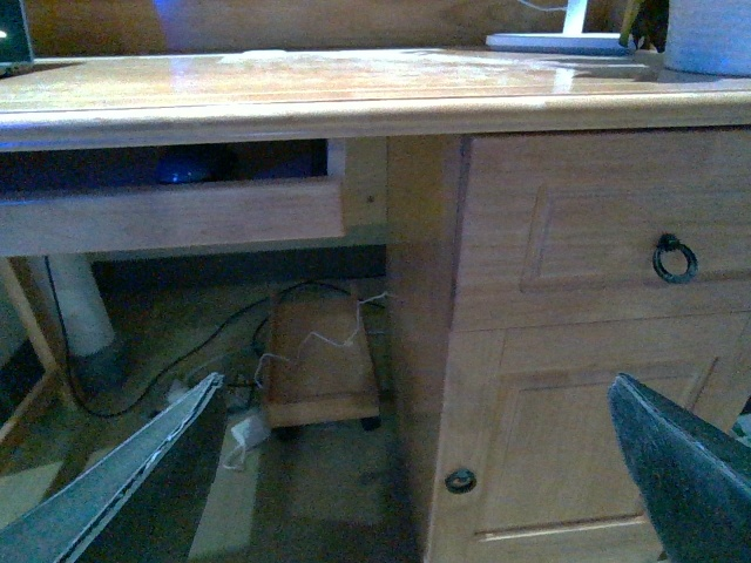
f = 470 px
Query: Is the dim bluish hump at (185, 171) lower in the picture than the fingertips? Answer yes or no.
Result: No.
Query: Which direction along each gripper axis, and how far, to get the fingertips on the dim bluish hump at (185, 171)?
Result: Left 16.0 centimeters, down 3.6 centimeters, forward 28.9 centimeters.
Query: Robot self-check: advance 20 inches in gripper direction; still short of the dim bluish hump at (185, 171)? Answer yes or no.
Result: No.
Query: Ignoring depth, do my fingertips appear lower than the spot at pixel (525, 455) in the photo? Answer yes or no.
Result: No.
